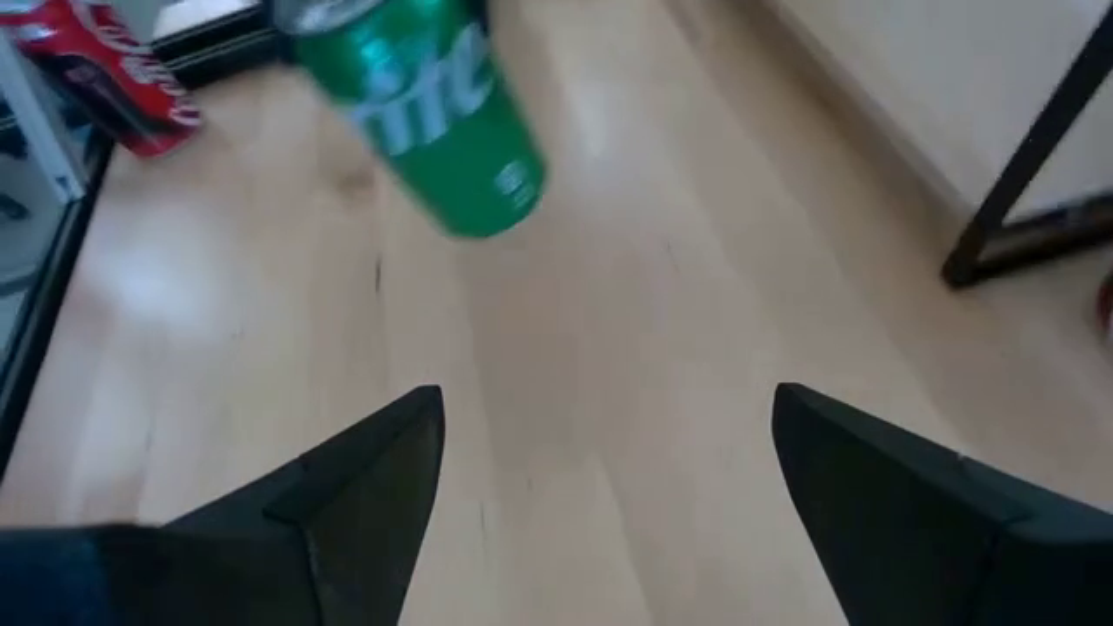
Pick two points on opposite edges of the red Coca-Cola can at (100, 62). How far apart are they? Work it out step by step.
True span ≈ 6.1 cm
Opposite edges: (68, 93), (130, 35)
Span in pixels = √((130 - 68)² + (93 - 35)²) = 85 px
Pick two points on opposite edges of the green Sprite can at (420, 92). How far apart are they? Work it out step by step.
True span ≈ 5.5 cm
Opposite edges: (367, 136), (485, 40)
Span in pixels = √((485 - 367)² + (136 - 40)²) = 152 px
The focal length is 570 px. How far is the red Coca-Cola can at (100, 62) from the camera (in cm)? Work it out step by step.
Depth = focal length × true span / span in pixels = 570 × 6.1 / 85 = 40.9 cm
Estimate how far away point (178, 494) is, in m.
0.29
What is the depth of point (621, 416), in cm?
26.2
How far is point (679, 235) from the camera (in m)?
0.31
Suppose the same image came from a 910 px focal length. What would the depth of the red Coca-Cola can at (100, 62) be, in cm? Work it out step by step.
Depth = focal length × true span / span in pixels = 910 × 6.1 / 85 = 65.3 cm
